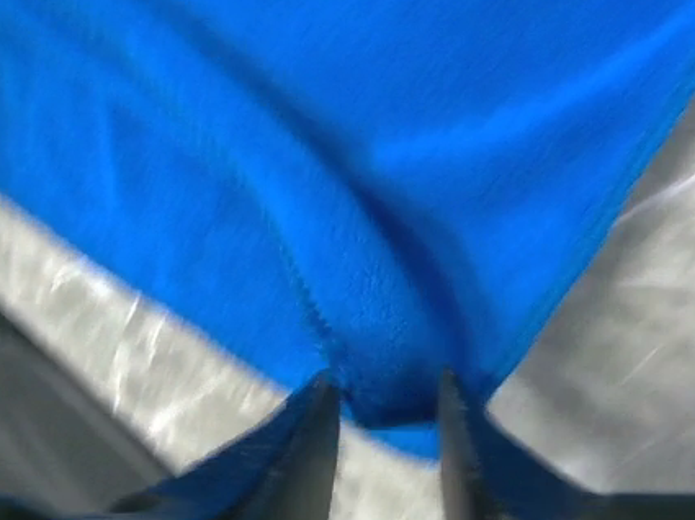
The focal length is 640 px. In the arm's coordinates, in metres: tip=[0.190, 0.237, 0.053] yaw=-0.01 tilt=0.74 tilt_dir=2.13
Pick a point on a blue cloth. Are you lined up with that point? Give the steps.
Blue cloth: at (355, 138)
Going straight down, the gripper lands at: (432, 353)
Gap right in the image ≈ -0.028 m
Gap up in the image ≈ 0.055 m
Image right, in the arm's axes = (cos(yaw), sin(yaw)) = (cos(-0.01), sin(-0.01)) = (1.000, -0.010)
Image up, in the arm's axes = (-sin(yaw), cos(yaw)) = (0.010, 1.000)
Move = gap right · image right + gap up · image up = -0.028 · (1.000, -0.010) + 0.055 · (0.010, 1.000) = (-0.027, 0.055) m
New position = tip + move = (0.190, 0.237) + (-0.027, 0.055) = (0.163, 0.292) m
Distance to move = √((-0.027)² + 0.055²) = 0.061 m
Lined up (within 0.02 m)? 0.061 ≥ 0.02, so no
